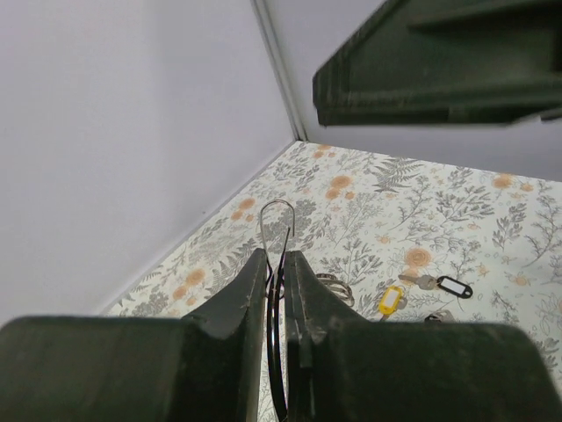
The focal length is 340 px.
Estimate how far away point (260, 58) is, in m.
0.827
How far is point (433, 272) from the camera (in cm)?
51.3
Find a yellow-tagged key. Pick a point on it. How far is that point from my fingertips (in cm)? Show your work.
Where the fingertips would meet: pixel (274, 258), depth ≈ 14.9 cm
Yellow-tagged key: pixel (389, 302), depth ≈ 49.3 cm
Ahead = object depth - fingertip depth = 49.3 - 14.9 = 34.4 cm
Right of the fingertips ≈ 15.8 cm
Down from the fingertips ≈ 10.7 cm
Straight-line distance = √(ahead² + right² + down²) = √(34.4² + 15.8² + 10.7²) = 39.3 cm
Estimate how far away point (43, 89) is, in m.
0.538
